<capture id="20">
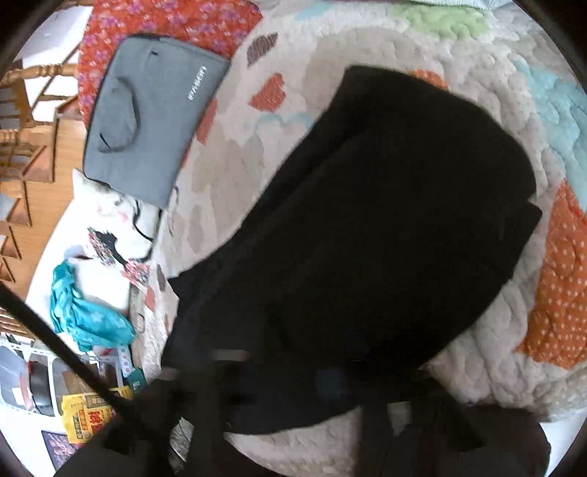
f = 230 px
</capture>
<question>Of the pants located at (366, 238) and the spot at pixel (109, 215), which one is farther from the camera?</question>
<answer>spot at pixel (109, 215)</answer>
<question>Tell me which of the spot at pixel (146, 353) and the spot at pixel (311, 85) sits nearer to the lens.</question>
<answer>spot at pixel (311, 85)</answer>
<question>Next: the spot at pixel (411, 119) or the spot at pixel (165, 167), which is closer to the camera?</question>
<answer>spot at pixel (411, 119)</answer>
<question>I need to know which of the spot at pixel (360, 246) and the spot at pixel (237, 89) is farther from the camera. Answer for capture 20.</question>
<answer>spot at pixel (237, 89)</answer>
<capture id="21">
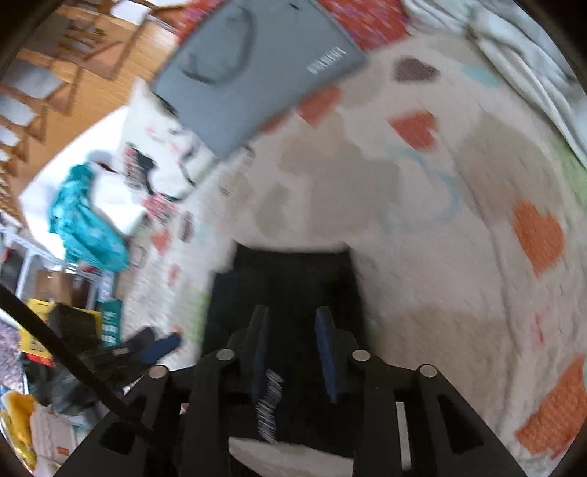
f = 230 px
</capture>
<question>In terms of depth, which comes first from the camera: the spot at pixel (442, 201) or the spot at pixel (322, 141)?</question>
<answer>spot at pixel (442, 201)</answer>
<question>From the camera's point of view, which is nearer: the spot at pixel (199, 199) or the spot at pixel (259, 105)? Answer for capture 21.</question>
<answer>spot at pixel (259, 105)</answer>
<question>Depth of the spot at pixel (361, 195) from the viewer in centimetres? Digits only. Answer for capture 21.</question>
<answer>21.6</answer>
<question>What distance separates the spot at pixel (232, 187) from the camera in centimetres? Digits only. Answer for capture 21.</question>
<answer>40.2</answer>
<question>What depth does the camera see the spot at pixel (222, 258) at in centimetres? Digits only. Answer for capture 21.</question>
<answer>34.7</answer>
